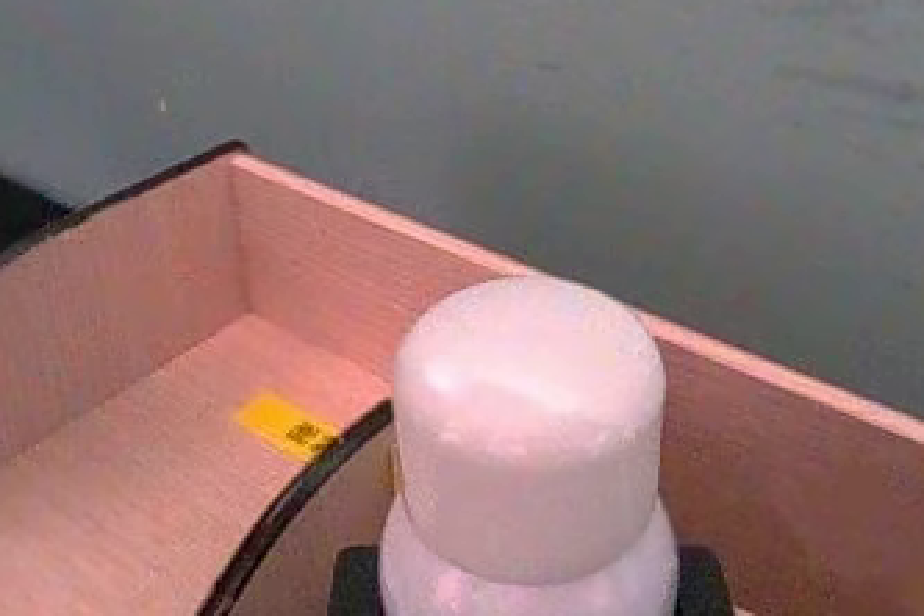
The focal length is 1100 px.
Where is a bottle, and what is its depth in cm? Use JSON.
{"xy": [528, 570], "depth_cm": 13.2}
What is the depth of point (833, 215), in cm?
30.6
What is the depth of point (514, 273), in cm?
25.9
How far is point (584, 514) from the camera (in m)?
0.13
